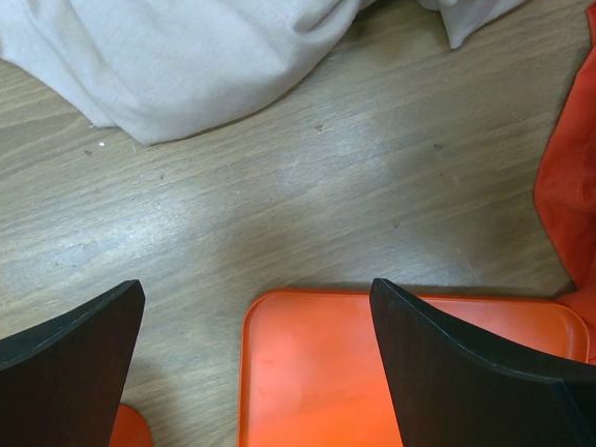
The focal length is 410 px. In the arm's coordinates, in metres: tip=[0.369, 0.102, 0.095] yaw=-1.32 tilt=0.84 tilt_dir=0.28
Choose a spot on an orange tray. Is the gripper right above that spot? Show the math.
Orange tray: at (317, 421)
Going straight down, the gripper lands at: (264, 266)
Offset right in the image ≈ 0.029 m
Offset up in the image ≈ -0.091 m
Image right, in the arm's axes = (cos(yaw), sin(yaw)) = (cos(-1.32), sin(-1.32)) = (0.248, -0.969)
Image up, in the arm's axes = (-sin(yaw), cos(yaw)) = (0.969, 0.248)
Move = offset right × image right + offset up × image up = 0.029 × (0.248, -0.969) + (-0.091) × (0.969, 0.248) = (-0.081, -0.051) m
New position = tip + move = (0.369, 0.102) + (-0.081, -0.051) = (0.288, 0.051) m
Length of the move = √((-0.081)² + (-0.051)²) = 0.096 m
Lined up (within 0.02 m)? 0.096 ≥ 0.02, so no
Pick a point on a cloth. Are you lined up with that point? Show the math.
Cloth: at (162, 63)
Going straight down, the gripper lands at: (264, 266)
Offset right in the image ≈ -0.045 m
Offset up in the image ≈ 0.099 m
Image right, in the arm's axes = (cos(yaw), sin(yaw)) = (cos(-1.32), sin(-1.32)) = (0.248, -0.969)
Image up, in the arm's axes = (-sin(yaw), cos(yaw)) = (0.969, 0.248)
Move = offset right × image right + offset up × image up = -0.045 × (0.248, -0.969) + 0.099 × (0.969, 0.248) = (0.085, 0.068) m
New position = tip + move = (0.369, 0.102) + (0.085, 0.068) = (0.454, 0.170) m
Length of the move = √(0.085² + 0.068²) = 0.109 m
Lined up (within 0.02 m)? 0.109 ≥ 0.02, so no
